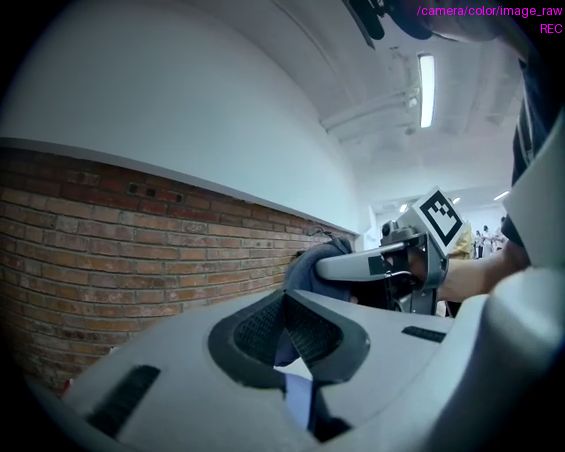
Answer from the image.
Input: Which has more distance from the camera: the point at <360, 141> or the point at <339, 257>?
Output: the point at <360, 141>
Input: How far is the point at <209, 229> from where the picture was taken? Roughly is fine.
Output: 0.6m
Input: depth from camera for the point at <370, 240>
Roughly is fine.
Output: 3.0m
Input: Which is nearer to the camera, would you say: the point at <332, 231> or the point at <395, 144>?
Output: the point at <332, 231>
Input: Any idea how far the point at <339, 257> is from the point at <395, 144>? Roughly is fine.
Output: 3.5m
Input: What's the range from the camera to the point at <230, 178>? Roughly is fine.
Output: 0.5m
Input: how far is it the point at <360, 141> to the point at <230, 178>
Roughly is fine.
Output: 2.8m
